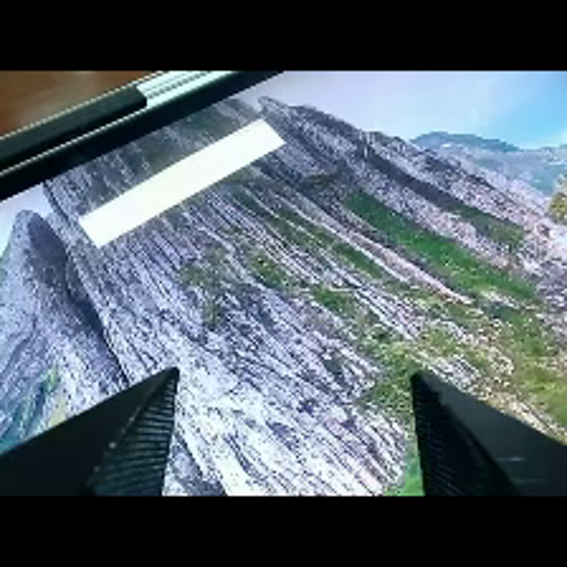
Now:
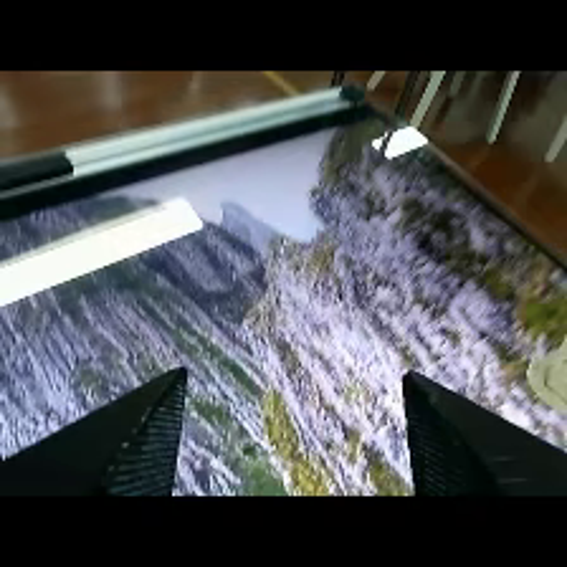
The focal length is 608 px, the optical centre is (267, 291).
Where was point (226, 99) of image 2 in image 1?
out of view
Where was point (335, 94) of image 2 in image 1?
out of view
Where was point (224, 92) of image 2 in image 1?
out of view
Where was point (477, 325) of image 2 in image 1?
out of view
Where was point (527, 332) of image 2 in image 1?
out of view
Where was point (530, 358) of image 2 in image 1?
out of view
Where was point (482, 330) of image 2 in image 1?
out of view
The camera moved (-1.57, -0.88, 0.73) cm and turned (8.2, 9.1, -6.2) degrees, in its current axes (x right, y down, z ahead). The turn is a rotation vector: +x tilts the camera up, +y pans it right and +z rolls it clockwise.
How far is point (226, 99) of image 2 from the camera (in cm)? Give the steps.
In image 1: out of view, so can't triangulate
Estimated depth ~ 250.7 cm
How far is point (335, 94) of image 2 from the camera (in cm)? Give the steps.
In image 1: out of view, so can't triangulate
Estimated depth ~ 123.5 cm
